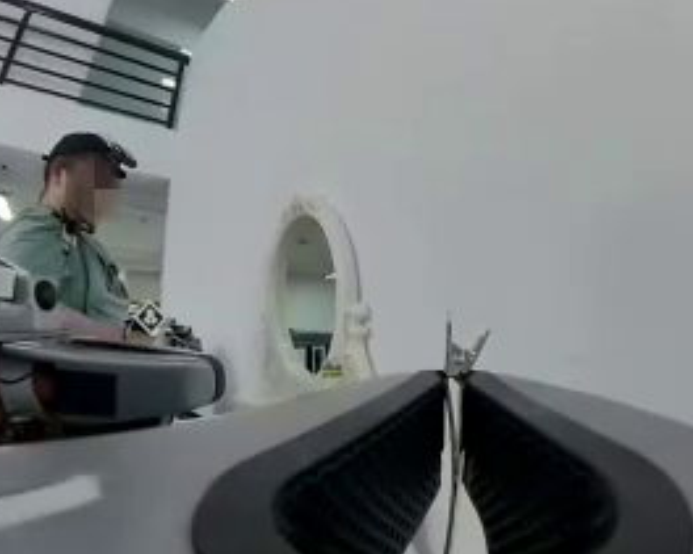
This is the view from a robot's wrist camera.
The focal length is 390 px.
Question: Looking at this photo, what's the depth of pixel [350, 161]? Measure in m.
Answer: 1.34

Question: Of pixel [321, 358] and pixel [578, 164], which is a longer way from the camera?
Answer: pixel [321, 358]

Question: What is the distance between the camera and pixel [389, 248]? Measure in m.
Answer: 1.17

Question: Not the pixel distance, the real one: how far is pixel [179, 211] from pixel [321, 358]? Measure in m.
Answer: 2.08

